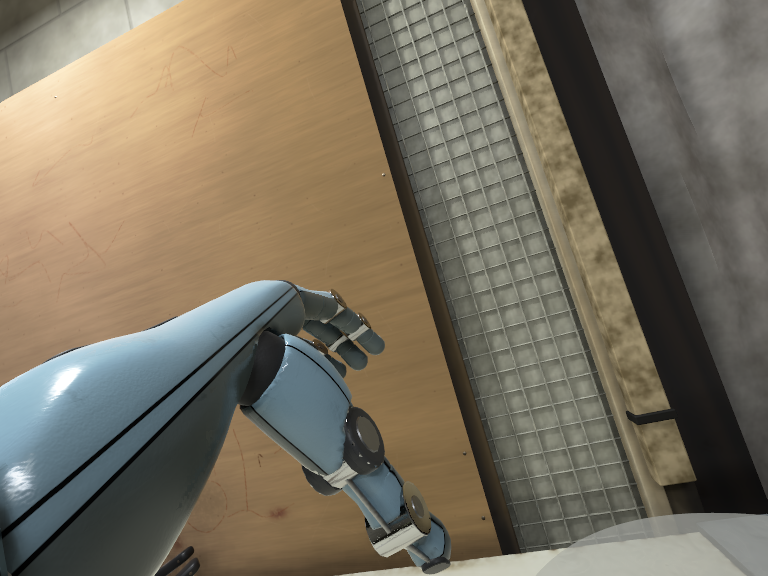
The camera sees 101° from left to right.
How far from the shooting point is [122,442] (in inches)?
1.98

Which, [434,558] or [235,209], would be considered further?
[235,209]

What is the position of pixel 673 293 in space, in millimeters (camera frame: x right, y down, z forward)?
(382, 7, 416)

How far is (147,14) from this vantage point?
0.742m

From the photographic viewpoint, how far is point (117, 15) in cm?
76.2

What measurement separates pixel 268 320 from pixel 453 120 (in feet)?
1.534

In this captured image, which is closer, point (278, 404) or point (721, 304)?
point (278, 404)

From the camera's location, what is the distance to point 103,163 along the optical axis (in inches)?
22.04

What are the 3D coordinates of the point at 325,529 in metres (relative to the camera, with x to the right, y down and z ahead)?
(-0.082, 0.337, 0.439)

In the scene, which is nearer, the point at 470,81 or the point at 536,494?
the point at 536,494

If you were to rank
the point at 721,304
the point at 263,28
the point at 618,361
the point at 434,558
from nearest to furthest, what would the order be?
the point at 434,558
the point at 618,361
the point at 721,304
the point at 263,28

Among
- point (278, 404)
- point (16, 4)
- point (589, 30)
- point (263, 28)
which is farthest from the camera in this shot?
point (16, 4)

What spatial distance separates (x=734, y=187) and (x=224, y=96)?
0.768 meters

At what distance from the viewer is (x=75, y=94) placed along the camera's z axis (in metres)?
0.583

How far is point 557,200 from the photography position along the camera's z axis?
0.408 metres

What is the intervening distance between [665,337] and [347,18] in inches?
25.43

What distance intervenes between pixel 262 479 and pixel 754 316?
710 millimetres

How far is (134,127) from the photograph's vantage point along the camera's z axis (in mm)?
549

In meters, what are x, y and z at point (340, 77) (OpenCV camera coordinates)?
(-0.065, -0.314, 0.470)

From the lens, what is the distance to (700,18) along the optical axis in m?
0.445

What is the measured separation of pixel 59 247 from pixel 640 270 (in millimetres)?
948

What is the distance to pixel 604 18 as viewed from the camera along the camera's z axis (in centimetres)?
47.4

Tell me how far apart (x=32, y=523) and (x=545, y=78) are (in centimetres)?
54.4
